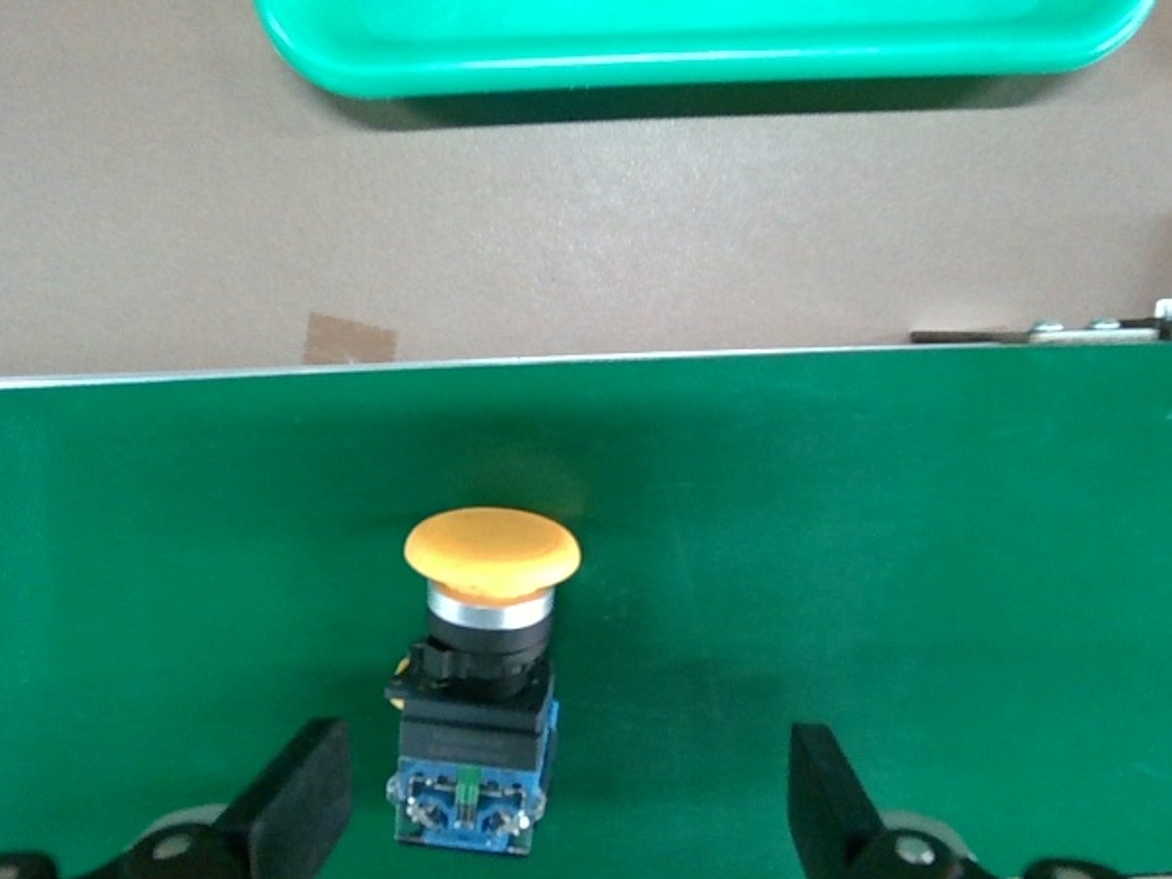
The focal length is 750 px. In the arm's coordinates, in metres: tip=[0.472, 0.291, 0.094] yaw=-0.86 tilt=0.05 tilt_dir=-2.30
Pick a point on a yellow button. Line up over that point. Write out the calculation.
Yellow button: at (489, 553)
Where the gripper would land: (582, 679)
Gap right in the image ≈ -0.018 m
Gap up in the image ≈ 0.042 m
Image right, in the arm's axes = (cos(yaw), sin(yaw)) = (cos(-0.86), sin(-0.86)) = (0.652, -0.758)
Image up, in the arm's axes = (-sin(yaw), cos(yaw)) = (0.758, 0.652)
Move = gap right · image right + gap up · image up = -0.018 · (0.652, -0.758) + 0.042 · (0.758, 0.652) = (0.020, 0.041) m
Goal = tip + move = (0.472, 0.291) + (0.020, 0.041) = (0.492, 0.332) m
Distance to move = √(0.020² + 0.041²) = 0.046 m
Lined up already (within 0.02 m)? 0.046 ≥ 0.02, so no
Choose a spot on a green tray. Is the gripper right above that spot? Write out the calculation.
Green tray: at (356, 47)
Where the gripper would land: (582, 679)
Gap right in the image ≈ -0.063 m
Gap up in the image ≈ 0.170 m
Image right, in the arm's axes = (cos(yaw), sin(yaw)) = (cos(-0.86), sin(-0.86)) = (0.652, -0.758)
Image up, in the arm's axes = (-sin(yaw), cos(yaw)) = (0.758, 0.652)
Move = gap right · image right + gap up · image up = -0.063 · (0.652, -0.758) + 0.170 · (0.758, 0.652) = (0.088, 0.159) m
Goal = tip + move = (0.472, 0.291) + (0.088, 0.159) = (0.560, 0.450) m
Distance to move = √(0.088² + 0.159²) = 0.182 m
Lined up (within 0.02 m)? 0.182 ≥ 0.02, so no
